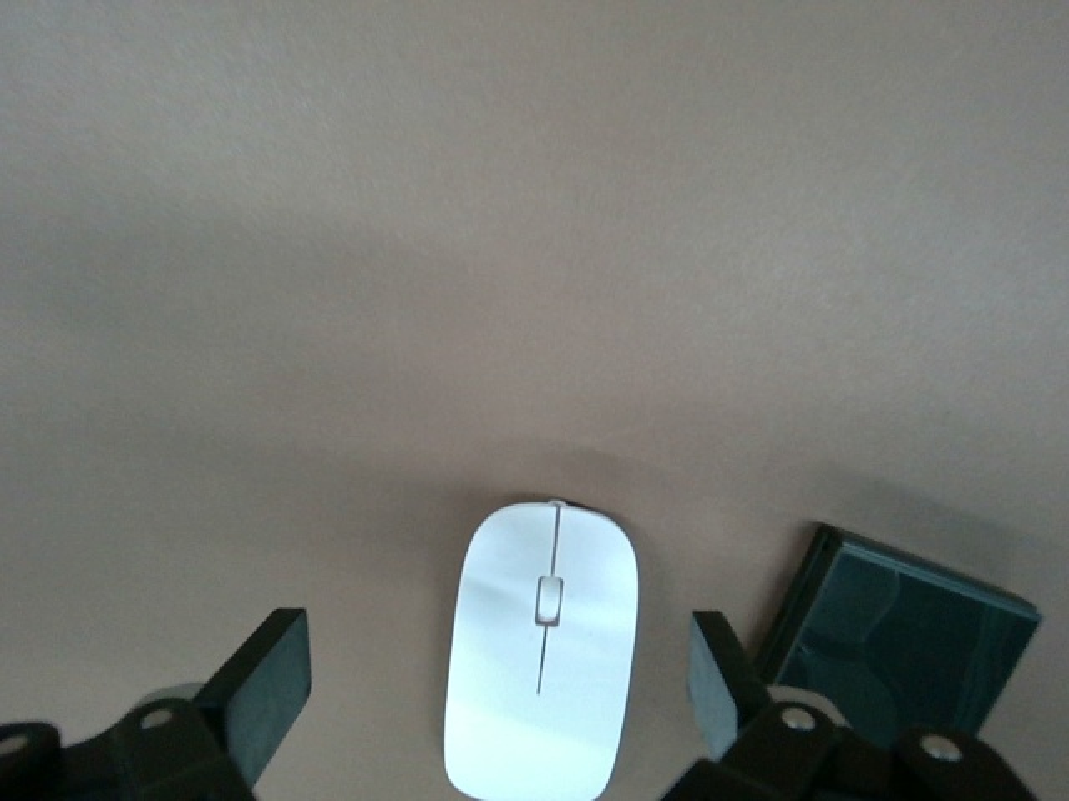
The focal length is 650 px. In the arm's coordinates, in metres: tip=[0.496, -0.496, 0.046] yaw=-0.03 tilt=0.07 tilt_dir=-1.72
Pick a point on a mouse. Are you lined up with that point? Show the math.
Mouse: pixel (547, 596)
Spot straight below the gripper: (506, 598)
Error right in the picture ~ 0.012 m
Error up in the picture ~ 0.000 m
Picture right, in the arm's axes = (cos(yaw), sin(yaw)) = (cos(-0.03), sin(-0.03)) = (1.000, -0.030)
Picture up, in the arm's axes = (-sin(yaw), cos(yaw)) = (0.030, 1.000)
Move = error right * picture right + error up * picture up = 0.012 * (1.000, -0.030) + 0.000 * (0.030, 1.000) = (0.012, 0.000) m
Target = tip + move = (0.496, -0.496) + (0.012, 0.000) = (0.508, -0.496) m
Distance to move = sqrt(0.012**2 + 0.000**2) = 0.012 m
Lined up (within 0.02 m)? 0.012 < 0.02, so yes
